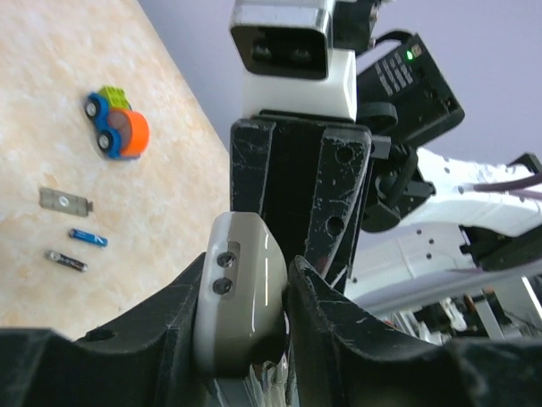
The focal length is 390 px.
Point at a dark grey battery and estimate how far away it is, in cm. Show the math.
Pixel: (65, 260)
Edge pixels: (46, 253), (86, 269)
Span in the image = √((86 − 46)² + (269 − 253)²) = 43 px
Real span ≈ 4.3 cm
Distance = focal length × real span / span in the image = 390 × 4.3 / 43 = 39.0 cm
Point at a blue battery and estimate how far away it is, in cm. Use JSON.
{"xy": [87, 237], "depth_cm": 43.3}
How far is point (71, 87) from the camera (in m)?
0.512
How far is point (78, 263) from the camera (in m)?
0.412
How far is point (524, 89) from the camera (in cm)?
66.6
